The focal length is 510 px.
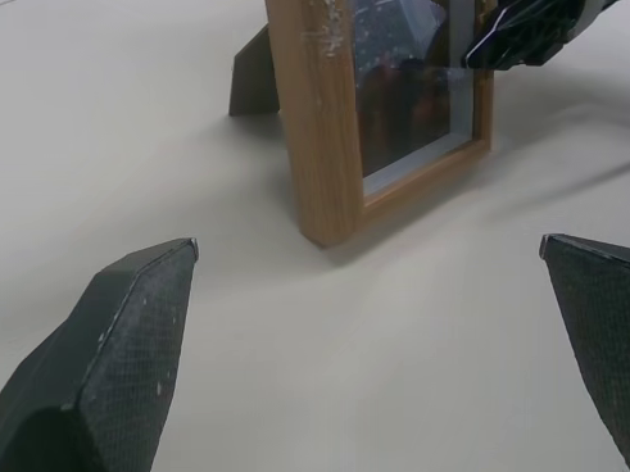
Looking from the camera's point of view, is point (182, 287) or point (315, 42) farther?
point (315, 42)

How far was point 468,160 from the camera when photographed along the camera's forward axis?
0.252 metres

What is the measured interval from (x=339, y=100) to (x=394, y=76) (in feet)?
0.130

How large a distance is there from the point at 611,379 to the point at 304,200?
0.147m

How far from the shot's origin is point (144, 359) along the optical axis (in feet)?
0.239

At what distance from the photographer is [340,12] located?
0.177 meters

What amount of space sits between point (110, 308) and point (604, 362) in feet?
0.249

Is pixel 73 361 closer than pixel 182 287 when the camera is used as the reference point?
Yes

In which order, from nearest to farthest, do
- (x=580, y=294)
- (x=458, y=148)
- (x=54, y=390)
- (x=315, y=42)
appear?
(x=54, y=390)
(x=580, y=294)
(x=315, y=42)
(x=458, y=148)

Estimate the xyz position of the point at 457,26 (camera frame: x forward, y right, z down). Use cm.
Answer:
(23.0, 6.6, -9.7)

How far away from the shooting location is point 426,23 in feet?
0.716

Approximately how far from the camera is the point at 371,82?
0.208 meters

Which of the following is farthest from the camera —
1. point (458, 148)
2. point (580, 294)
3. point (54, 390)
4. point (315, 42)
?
point (458, 148)

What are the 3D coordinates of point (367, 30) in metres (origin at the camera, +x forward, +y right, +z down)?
(0.197, 0.021, -0.082)

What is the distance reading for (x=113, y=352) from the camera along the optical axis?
0.212 feet

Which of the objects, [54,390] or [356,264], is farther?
[356,264]

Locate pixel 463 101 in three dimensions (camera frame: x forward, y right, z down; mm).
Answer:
(247, 73, -66)

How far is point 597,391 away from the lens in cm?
8.4

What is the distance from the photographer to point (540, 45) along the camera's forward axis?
0.252 metres

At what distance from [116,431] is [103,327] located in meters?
0.013

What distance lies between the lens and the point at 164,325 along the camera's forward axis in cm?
8.3

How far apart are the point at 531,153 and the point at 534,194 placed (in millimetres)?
29

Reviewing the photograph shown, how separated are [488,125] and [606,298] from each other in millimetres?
191
